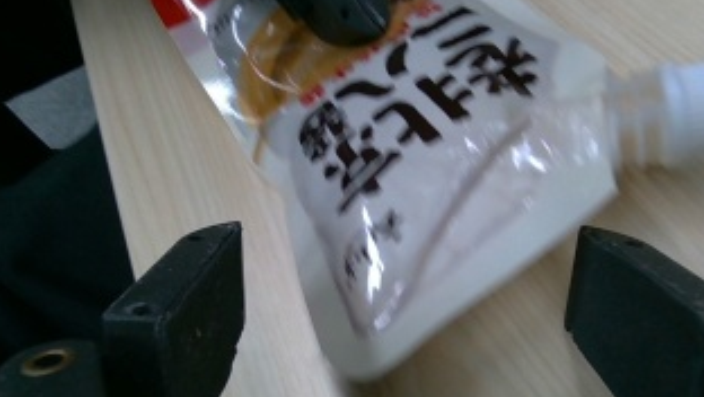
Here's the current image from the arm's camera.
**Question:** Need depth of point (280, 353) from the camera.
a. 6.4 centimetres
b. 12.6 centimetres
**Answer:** b

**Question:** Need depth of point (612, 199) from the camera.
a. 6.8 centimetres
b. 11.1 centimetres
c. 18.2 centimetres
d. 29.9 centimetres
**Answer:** b

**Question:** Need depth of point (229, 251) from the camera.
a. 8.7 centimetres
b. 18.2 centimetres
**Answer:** a

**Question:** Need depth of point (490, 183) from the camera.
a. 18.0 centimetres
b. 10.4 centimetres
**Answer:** b

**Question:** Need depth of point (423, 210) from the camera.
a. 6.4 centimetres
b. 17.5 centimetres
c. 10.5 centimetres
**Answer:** c

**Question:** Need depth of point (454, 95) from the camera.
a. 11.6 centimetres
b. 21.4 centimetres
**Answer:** a

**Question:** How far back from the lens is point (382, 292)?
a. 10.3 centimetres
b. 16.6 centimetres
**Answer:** a

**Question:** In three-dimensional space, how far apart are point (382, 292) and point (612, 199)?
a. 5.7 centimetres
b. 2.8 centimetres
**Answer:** a

